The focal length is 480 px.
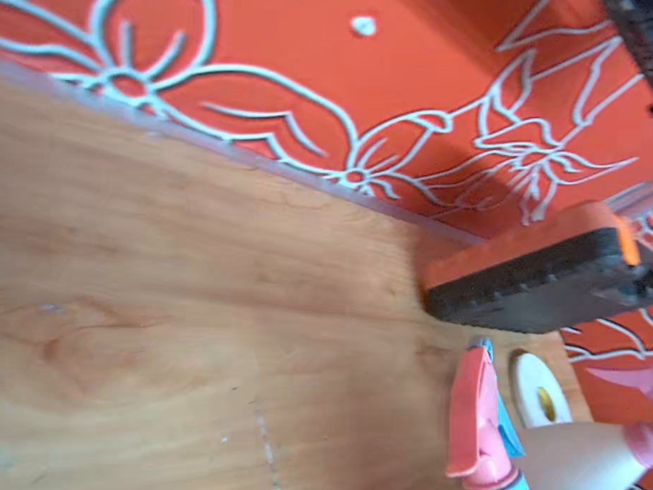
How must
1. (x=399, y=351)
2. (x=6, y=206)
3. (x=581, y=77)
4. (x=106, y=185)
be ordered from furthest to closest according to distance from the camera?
1. (x=581, y=77)
2. (x=399, y=351)
3. (x=106, y=185)
4. (x=6, y=206)

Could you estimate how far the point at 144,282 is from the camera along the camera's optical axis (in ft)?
0.962

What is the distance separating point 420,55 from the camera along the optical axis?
0.394 m

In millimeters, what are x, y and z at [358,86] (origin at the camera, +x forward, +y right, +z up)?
(408, 30, 125)

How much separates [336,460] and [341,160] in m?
0.270

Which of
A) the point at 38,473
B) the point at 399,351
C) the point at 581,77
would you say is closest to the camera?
the point at 38,473

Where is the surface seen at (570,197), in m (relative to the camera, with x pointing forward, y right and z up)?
(0.672, 0.362, 0.066)

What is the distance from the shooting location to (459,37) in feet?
1.265

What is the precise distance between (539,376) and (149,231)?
481 mm

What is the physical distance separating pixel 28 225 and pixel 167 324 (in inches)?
3.34

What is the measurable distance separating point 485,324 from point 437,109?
0.220 m

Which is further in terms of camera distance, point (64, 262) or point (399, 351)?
point (399, 351)

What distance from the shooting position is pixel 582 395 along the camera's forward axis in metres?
0.650

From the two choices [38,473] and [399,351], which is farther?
[399,351]

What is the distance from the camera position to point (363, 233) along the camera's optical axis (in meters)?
0.469

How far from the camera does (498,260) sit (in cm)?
41.5

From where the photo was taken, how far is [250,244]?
36.3 centimetres

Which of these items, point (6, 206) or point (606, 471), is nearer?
point (6, 206)

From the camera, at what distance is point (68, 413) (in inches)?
9.33

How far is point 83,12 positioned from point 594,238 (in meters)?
0.381

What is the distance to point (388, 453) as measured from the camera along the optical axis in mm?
355

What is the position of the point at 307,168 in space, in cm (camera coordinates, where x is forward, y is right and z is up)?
(48.1, -1.5, 7.0)

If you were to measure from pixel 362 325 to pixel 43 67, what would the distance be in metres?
0.281
